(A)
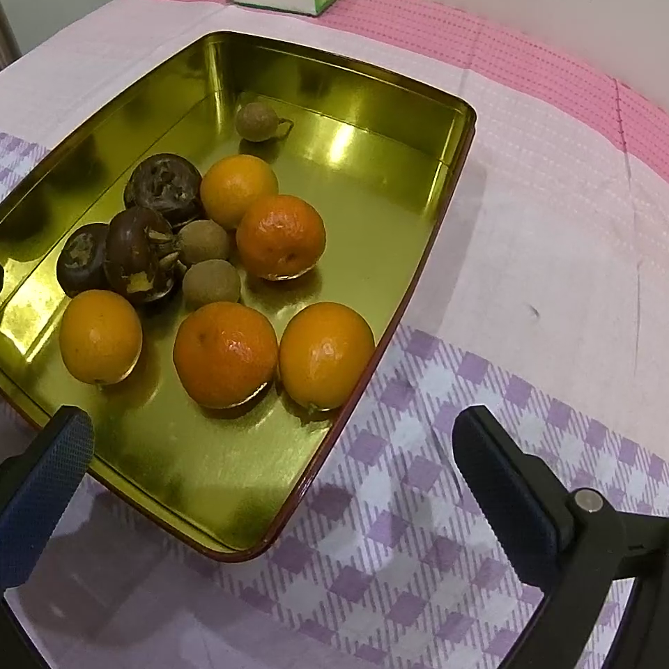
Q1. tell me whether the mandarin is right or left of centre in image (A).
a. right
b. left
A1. b.

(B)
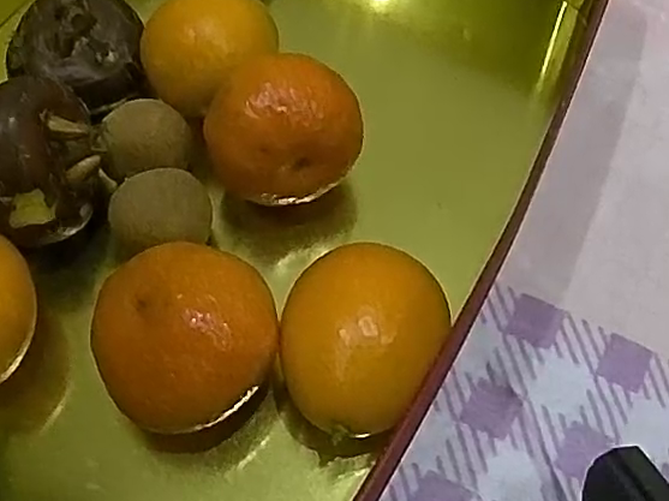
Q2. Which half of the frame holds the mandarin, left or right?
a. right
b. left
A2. b.

